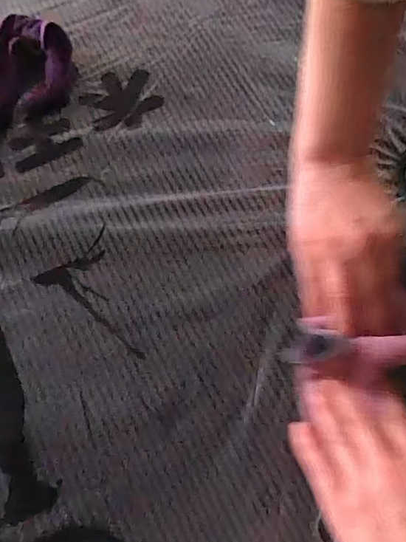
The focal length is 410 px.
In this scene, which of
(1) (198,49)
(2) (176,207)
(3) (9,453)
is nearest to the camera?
(3) (9,453)

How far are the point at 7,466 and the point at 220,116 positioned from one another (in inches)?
14.21

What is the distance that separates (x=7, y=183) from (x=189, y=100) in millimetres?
193

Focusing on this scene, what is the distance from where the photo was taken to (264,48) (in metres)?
0.453

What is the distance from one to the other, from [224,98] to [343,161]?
163 millimetres

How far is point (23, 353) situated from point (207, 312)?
0.154 m

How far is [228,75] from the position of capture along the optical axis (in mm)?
436

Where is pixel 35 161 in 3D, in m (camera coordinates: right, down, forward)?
(-0.158, -0.102, 0.390)

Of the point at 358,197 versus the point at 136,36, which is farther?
the point at 136,36

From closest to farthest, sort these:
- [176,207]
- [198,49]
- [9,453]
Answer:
[9,453] < [176,207] < [198,49]

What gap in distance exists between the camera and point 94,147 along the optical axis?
397 mm

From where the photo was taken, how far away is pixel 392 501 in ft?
0.833

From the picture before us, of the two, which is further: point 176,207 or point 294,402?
point 176,207

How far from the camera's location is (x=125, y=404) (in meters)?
0.318

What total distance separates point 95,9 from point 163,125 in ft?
0.534

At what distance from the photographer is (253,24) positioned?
0.461 metres

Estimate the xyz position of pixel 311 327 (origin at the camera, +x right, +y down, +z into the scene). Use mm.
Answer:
(86, 46, 329)

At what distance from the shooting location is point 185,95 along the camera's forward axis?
0.423m

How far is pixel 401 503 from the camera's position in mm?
252

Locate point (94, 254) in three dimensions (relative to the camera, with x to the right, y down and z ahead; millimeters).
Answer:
(-96, -13, 358)

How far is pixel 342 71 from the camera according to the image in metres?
0.293

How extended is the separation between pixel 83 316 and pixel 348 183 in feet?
0.761

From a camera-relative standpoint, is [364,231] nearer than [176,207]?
Yes
